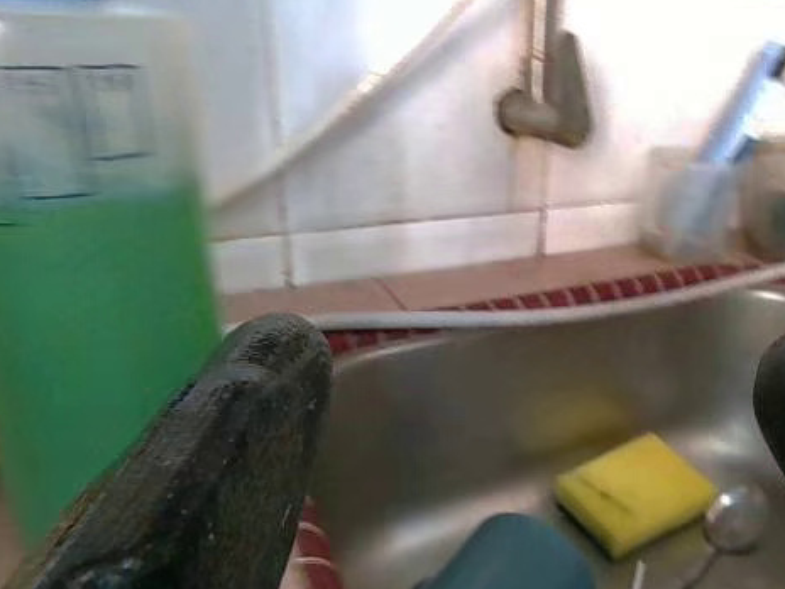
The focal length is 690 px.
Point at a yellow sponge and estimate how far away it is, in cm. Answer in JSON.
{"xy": [636, 491], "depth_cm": 46.7}
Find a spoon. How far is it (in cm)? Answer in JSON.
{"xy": [735, 522], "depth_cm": 47.4}
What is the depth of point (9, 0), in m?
0.131
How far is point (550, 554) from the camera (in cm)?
35.0
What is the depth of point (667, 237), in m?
0.514
